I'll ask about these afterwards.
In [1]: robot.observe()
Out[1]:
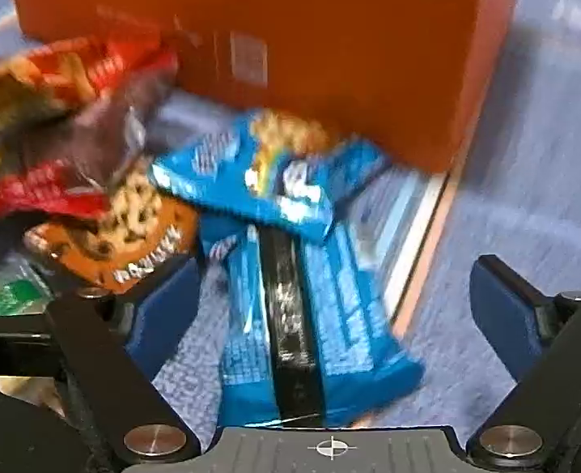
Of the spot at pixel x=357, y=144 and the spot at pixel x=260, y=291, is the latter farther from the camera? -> no
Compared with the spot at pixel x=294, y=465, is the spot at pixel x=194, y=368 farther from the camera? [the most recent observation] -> yes
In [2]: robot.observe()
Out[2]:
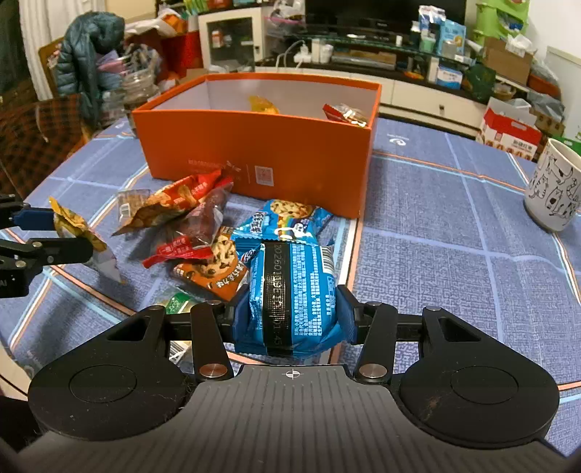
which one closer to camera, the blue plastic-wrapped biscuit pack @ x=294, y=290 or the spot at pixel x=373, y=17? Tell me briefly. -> I'd say the blue plastic-wrapped biscuit pack @ x=294, y=290.
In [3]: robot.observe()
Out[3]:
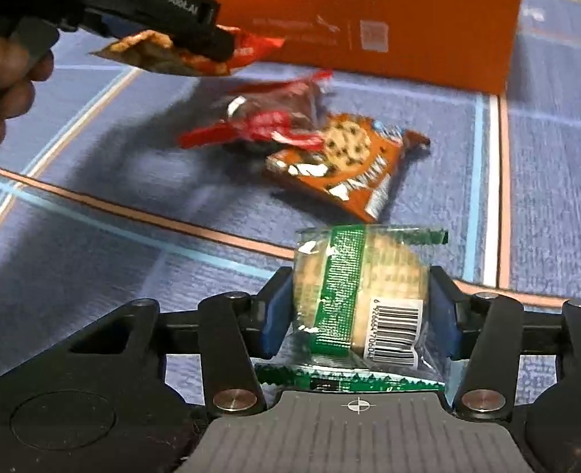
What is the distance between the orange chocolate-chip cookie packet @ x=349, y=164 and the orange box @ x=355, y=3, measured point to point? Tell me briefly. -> Around 131 millimetres.
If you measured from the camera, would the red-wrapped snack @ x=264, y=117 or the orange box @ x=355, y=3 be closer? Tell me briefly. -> That would be the red-wrapped snack.
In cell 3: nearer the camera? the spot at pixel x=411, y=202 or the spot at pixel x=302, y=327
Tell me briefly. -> The nearer one is the spot at pixel x=302, y=327.
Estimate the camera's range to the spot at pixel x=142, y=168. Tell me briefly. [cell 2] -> 364 millimetres.
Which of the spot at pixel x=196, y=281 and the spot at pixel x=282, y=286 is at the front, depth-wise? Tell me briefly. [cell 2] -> Going with the spot at pixel x=282, y=286.
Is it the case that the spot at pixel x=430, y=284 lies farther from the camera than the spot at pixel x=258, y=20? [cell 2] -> no
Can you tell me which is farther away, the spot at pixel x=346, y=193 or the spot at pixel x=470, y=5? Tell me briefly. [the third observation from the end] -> the spot at pixel x=346, y=193
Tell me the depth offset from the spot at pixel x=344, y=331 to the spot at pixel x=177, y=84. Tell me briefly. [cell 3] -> 204 millimetres behind.
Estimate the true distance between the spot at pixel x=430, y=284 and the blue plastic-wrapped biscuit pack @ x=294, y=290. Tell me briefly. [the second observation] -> Just about 149 millimetres.
